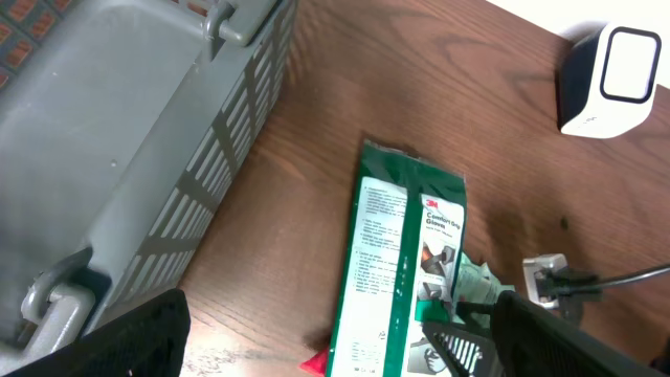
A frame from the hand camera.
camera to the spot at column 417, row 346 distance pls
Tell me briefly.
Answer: From the lens, the spot at column 417, row 346 is about 331 mm away.
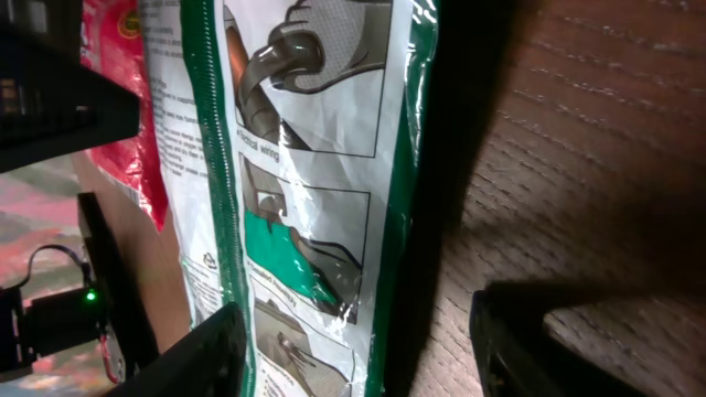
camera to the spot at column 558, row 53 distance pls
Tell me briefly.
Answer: From the lens, the spot at column 558, row 53 is about 76 mm away.
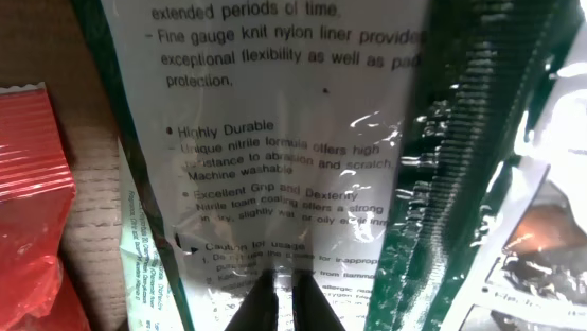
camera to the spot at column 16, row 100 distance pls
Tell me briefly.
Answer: From the lens, the spot at column 16, row 100 is about 81 mm away.
